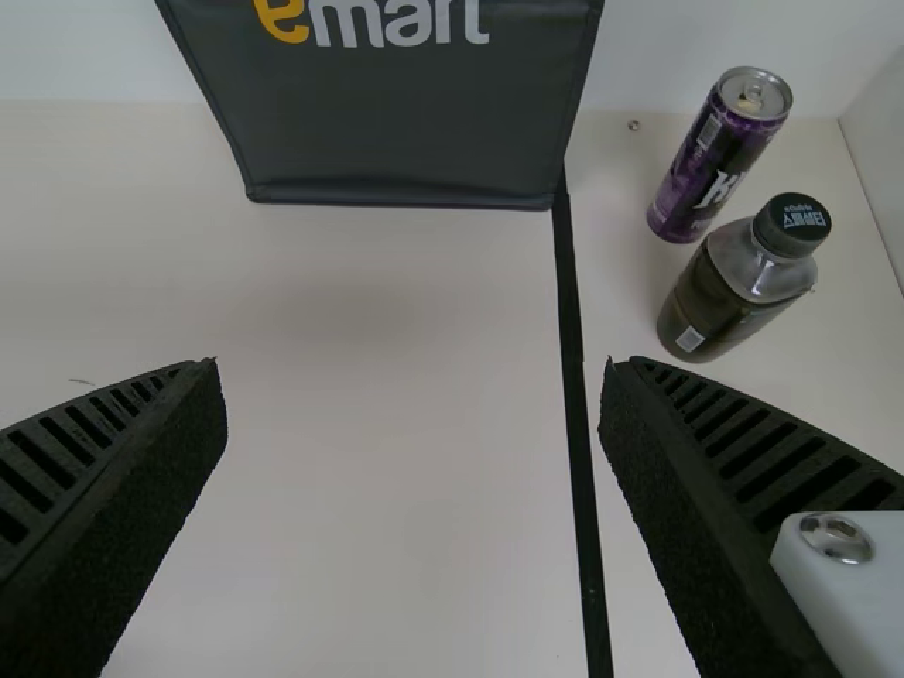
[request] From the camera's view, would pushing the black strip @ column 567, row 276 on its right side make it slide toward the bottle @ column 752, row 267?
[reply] no
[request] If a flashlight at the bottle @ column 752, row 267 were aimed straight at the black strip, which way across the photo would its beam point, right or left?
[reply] left
